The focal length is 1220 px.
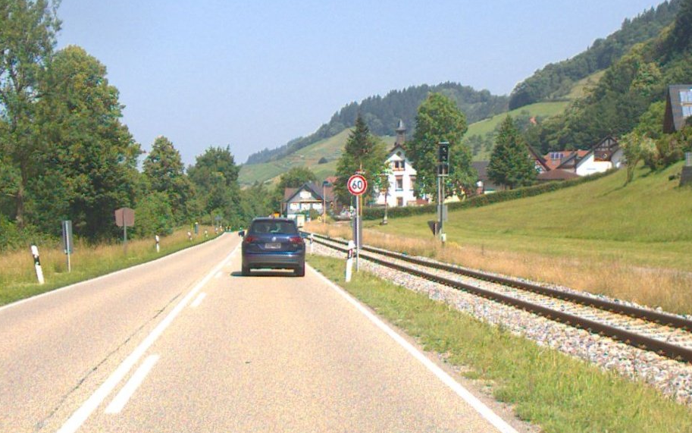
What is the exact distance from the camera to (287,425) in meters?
9.57

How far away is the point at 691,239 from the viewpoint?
53.9 metres

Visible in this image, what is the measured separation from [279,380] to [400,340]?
15.8 ft

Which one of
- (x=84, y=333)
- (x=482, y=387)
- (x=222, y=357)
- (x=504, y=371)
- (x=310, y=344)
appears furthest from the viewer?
(x=84, y=333)

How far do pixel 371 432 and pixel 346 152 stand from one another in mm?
29178

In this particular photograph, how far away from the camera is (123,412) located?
32.6 feet

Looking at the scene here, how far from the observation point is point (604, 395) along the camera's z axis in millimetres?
10777

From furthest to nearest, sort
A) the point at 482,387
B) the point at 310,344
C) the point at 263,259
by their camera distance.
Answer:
the point at 263,259 → the point at 310,344 → the point at 482,387

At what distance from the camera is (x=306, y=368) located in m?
13.3

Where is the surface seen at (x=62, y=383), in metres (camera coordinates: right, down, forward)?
(-2.78, 1.55, 11.88)

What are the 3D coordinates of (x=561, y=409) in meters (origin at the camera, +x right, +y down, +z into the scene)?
(1.78, 1.51, 10.18)

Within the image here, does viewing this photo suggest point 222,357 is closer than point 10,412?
No

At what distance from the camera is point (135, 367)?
43.3 feet

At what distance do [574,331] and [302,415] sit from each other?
1111cm

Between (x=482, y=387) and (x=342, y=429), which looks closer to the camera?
(x=342, y=429)

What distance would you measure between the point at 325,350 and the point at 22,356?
3.69 meters

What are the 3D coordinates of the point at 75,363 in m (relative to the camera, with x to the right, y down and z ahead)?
(-3.05, 1.58, 13.69)

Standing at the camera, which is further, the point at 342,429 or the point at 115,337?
the point at 115,337

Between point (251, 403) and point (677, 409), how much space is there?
3718mm

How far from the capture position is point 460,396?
11.3 m

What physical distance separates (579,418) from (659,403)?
1.69 m

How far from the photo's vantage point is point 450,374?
13.1 meters

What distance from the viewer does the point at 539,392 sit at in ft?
37.1
